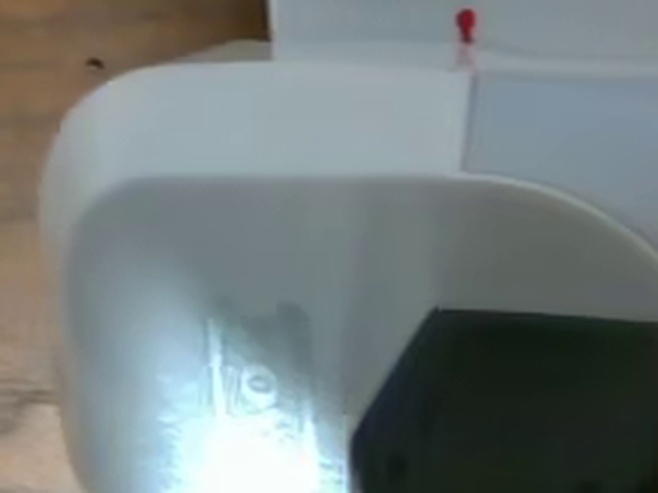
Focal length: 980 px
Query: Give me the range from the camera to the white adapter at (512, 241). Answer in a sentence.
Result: In camera coordinates, the white adapter at (512, 241) has a depth of 0.07 metres.
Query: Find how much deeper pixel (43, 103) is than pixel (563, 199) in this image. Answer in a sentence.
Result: The extra depth of pixel (43, 103) over pixel (563, 199) is 0.07 metres.
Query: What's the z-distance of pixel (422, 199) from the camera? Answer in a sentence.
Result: The depth of pixel (422, 199) is 0.07 metres.
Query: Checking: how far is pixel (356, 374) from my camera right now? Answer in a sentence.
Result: The estimated depth of pixel (356, 374) from the camera is 0.08 metres.
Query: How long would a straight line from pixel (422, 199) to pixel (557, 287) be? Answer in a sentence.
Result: The distance from pixel (422, 199) to pixel (557, 287) is 0.01 metres.
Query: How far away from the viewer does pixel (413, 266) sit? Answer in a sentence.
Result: From the lens, pixel (413, 266) is about 0.07 metres away.
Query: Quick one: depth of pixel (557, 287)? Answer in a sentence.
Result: From where the picture was taken, pixel (557, 287) is about 0.07 metres away.
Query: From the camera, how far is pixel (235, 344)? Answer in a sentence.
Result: The camera is separated from pixel (235, 344) by 0.08 metres.
